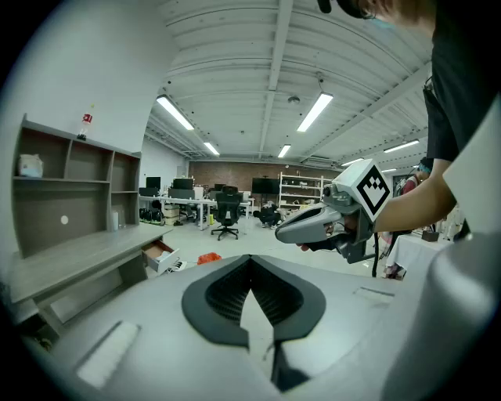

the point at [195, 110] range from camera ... 7 feet
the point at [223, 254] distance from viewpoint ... 6 feet
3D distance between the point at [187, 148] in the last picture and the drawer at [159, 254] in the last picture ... 16 feet
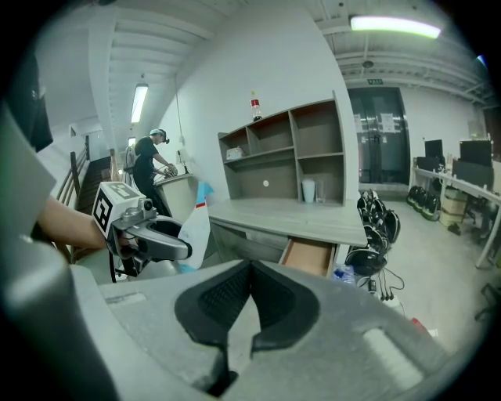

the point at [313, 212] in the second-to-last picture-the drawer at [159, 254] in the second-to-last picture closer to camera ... the point at [313, 212] in the second-to-last picture
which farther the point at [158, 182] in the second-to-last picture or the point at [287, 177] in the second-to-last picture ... the point at [287, 177] in the second-to-last picture
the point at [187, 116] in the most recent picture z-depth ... 4 feet
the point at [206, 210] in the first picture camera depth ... 11 feet
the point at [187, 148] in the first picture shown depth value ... 14 feet
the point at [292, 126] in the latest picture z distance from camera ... 2 feet
